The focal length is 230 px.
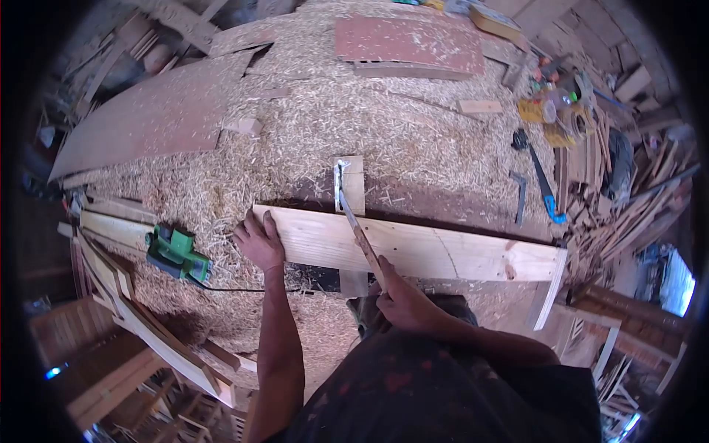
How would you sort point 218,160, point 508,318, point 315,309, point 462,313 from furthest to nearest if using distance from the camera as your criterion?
point 508,318, point 315,309, point 462,313, point 218,160

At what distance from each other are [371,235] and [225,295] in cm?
51.4

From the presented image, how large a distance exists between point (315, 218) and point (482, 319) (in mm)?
1721

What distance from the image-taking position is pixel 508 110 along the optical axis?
24.11 inches

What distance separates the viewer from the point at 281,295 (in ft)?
1.513

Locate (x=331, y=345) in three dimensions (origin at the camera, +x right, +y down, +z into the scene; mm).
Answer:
(-204, 799, 1376)

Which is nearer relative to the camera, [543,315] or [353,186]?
[353,186]

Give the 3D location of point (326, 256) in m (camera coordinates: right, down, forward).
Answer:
(-0.088, 0.075, 0.563)

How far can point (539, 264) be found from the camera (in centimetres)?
64.6

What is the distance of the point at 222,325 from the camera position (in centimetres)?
65.0

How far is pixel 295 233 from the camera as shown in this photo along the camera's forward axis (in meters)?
0.545

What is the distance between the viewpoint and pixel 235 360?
60.8 cm

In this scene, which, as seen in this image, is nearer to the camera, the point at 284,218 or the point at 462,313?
the point at 284,218

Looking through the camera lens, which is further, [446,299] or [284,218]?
[446,299]

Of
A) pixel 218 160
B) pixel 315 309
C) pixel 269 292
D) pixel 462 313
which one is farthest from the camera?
pixel 315 309

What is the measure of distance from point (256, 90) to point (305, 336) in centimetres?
124.5

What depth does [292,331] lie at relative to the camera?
1.379 ft

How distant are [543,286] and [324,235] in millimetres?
930

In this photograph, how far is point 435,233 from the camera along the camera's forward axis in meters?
0.591

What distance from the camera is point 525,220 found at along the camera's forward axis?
2.336 ft

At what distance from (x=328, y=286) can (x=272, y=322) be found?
281 mm

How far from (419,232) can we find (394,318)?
31.1 cm

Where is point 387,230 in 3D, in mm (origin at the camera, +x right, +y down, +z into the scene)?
(67, 8, 575)
